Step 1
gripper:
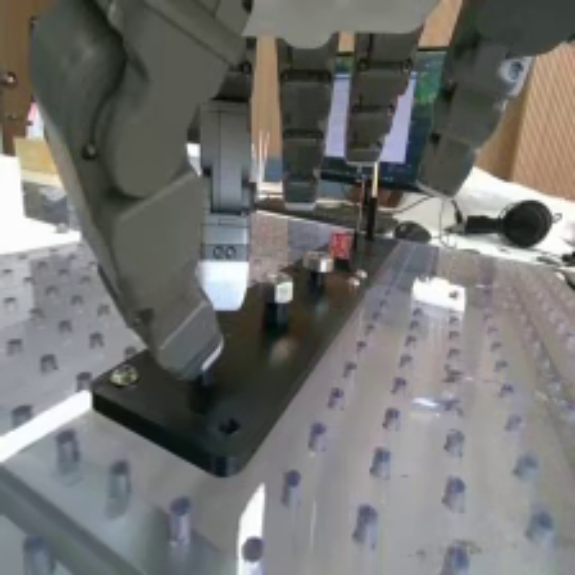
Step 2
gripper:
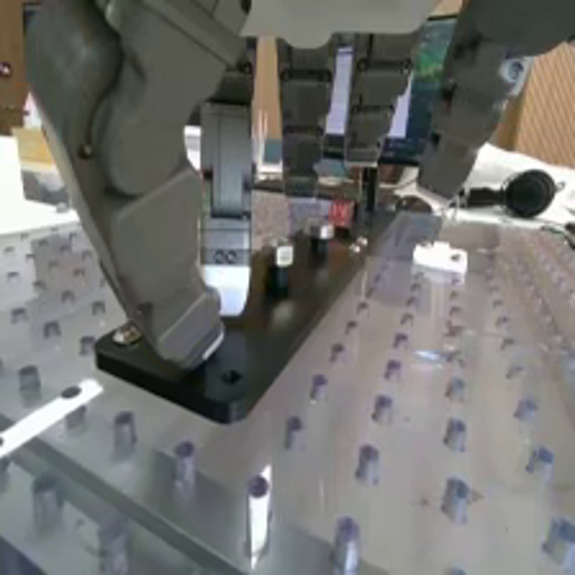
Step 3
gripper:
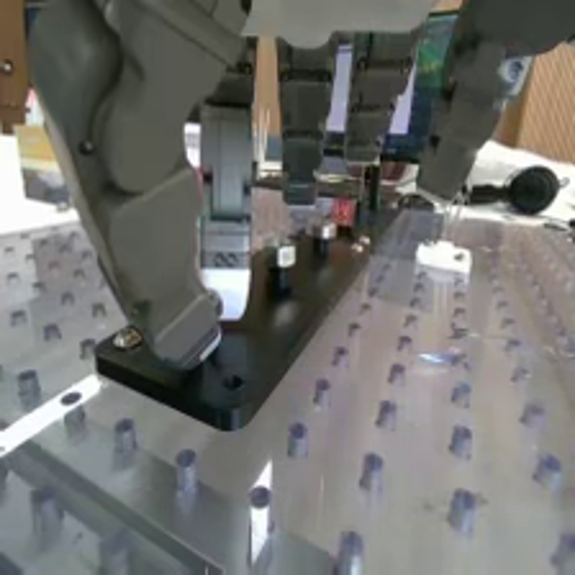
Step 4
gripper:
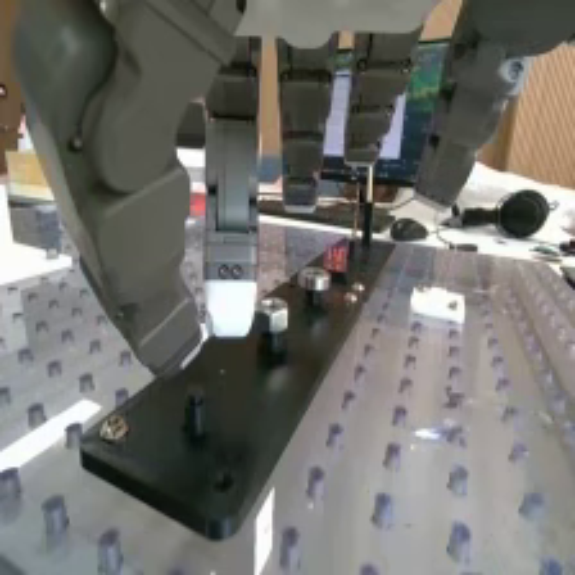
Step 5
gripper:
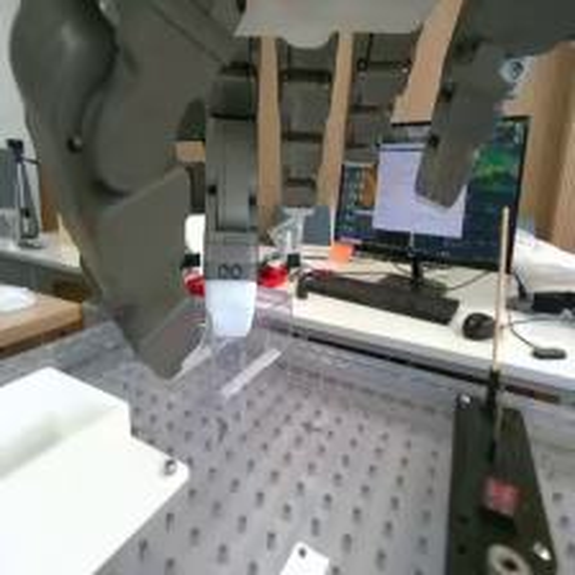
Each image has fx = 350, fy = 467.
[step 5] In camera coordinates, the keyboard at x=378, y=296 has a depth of 38.6in.
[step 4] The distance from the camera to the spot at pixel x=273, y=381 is 6.7in.
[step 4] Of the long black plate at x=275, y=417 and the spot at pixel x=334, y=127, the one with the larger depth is the spot at pixel x=334, y=127.
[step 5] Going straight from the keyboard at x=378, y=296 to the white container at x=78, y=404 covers 31.9in.
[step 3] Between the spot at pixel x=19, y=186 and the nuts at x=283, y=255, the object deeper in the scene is the spot at pixel x=19, y=186.
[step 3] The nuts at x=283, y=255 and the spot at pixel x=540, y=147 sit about 101.0in from each other.
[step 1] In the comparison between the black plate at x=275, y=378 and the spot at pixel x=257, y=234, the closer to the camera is the black plate at x=275, y=378.
